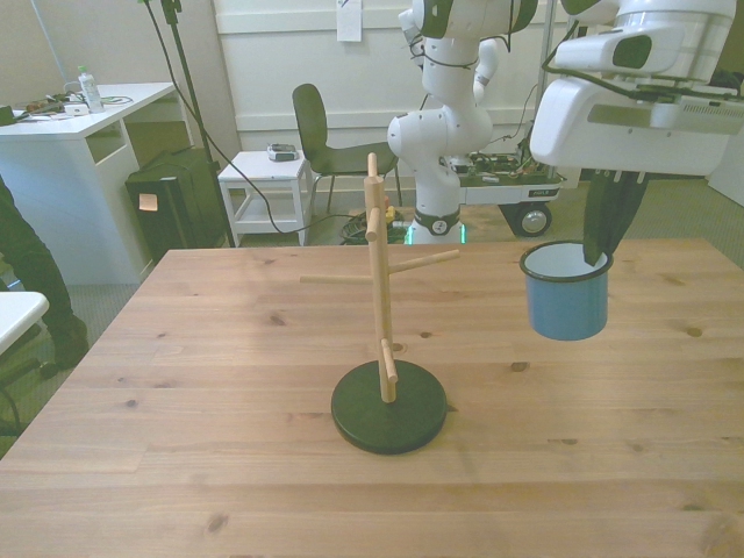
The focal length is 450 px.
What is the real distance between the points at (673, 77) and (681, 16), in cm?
4.3
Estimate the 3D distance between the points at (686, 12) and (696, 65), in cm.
4.2
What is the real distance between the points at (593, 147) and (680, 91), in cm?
8.1
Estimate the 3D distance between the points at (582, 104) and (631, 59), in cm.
4.6
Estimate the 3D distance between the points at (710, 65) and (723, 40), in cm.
2.0
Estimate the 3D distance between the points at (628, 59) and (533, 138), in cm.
9.2
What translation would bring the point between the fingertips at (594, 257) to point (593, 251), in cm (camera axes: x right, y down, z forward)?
-0.8, -0.5, -1.4
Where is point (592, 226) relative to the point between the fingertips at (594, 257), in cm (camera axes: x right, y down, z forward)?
-1.2, -3.1, -1.9
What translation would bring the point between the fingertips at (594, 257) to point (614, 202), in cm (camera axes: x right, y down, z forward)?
0.1, -5.2, -3.8
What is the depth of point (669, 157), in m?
0.427
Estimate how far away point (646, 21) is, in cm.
36.6
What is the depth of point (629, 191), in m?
0.441
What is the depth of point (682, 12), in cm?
35.3
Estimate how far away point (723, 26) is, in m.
0.356
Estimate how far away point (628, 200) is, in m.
0.446
